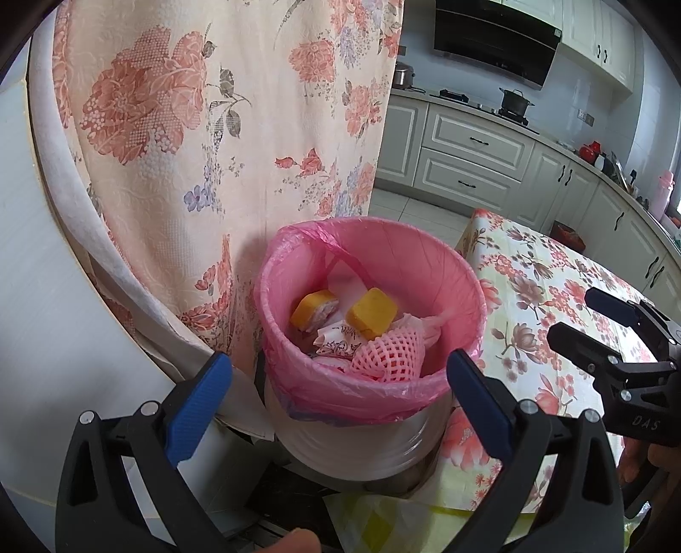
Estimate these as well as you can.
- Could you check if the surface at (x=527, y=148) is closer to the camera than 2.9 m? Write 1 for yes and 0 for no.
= 1
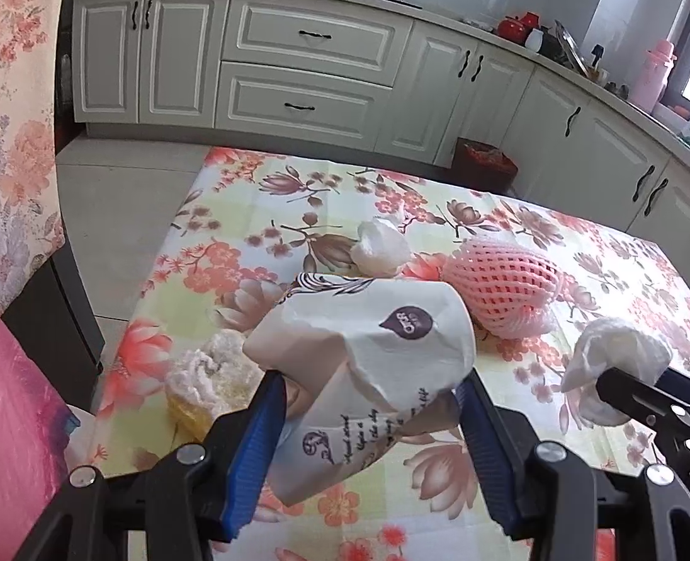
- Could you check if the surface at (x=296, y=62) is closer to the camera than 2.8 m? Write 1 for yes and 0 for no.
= 1
